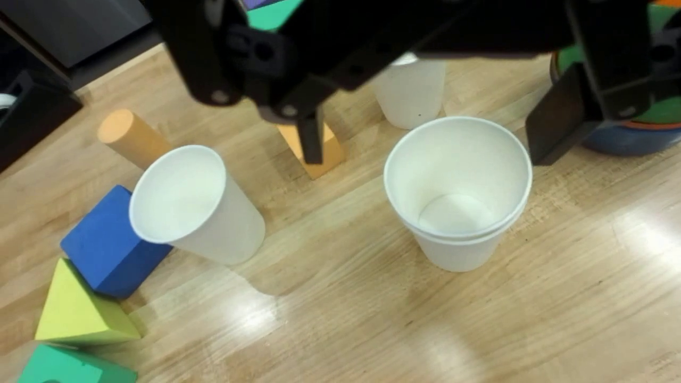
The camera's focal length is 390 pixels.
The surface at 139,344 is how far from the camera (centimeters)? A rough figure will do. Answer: approximately 32 centimeters
